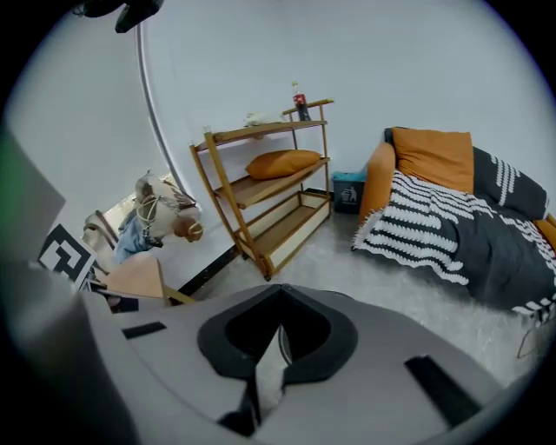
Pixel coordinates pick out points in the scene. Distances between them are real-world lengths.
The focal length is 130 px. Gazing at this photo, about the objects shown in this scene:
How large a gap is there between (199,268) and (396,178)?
1.123 metres

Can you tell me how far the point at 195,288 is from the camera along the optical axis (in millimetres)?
658

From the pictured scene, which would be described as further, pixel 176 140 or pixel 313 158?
pixel 313 158

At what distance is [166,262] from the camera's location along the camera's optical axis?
1.670 feet

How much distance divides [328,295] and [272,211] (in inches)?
33.50

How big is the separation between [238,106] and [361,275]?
1091 millimetres

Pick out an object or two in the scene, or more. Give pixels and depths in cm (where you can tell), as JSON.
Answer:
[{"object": "white wall", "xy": [365, 62]}, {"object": "orange cushion", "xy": [282, 164], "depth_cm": 60.6}, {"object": "striped blanket", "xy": [426, 230]}, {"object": "wooden shelf rack", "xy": [270, 187], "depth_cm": 48.2}, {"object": "orange sofa", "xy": [430, 157]}]

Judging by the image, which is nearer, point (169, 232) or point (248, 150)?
point (169, 232)

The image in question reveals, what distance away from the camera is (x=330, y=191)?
1088 mm

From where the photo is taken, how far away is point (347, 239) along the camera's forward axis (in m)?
0.803

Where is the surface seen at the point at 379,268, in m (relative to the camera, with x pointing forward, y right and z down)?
(0.588, 0.525, 0.254)

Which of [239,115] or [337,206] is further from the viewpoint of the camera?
[337,206]

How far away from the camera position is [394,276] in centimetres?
52.7

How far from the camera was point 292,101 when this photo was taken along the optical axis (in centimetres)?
78.7

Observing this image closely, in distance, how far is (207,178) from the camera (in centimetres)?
52.2

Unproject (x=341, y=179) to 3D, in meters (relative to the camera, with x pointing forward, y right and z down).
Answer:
(0.872, 0.435, -0.303)

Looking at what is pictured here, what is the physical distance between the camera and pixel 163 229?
40.2 centimetres

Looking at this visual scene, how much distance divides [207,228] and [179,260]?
224 millimetres
